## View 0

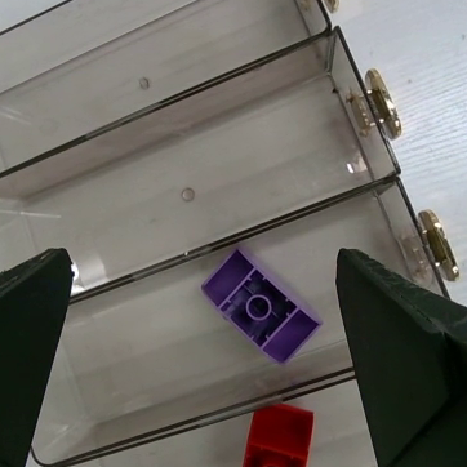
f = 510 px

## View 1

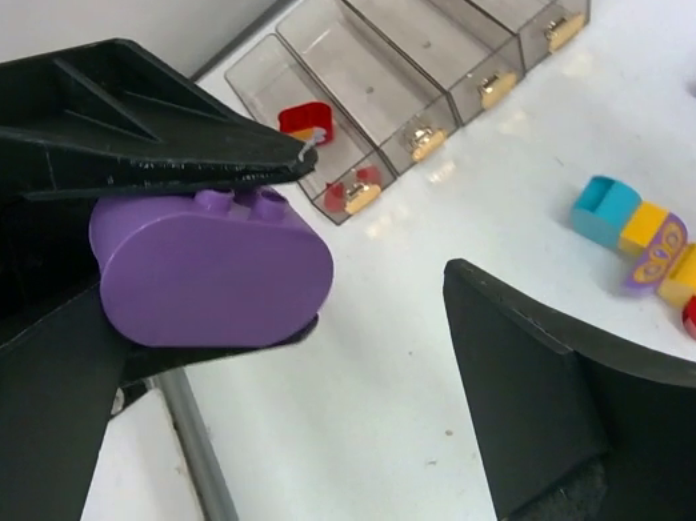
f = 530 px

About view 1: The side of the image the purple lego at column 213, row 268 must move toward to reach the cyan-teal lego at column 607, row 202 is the right.
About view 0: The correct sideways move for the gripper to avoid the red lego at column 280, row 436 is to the left.
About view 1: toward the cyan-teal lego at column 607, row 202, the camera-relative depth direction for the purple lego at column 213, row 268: farther
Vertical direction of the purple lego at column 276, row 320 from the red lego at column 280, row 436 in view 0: up
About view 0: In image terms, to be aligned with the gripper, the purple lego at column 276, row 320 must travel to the left.
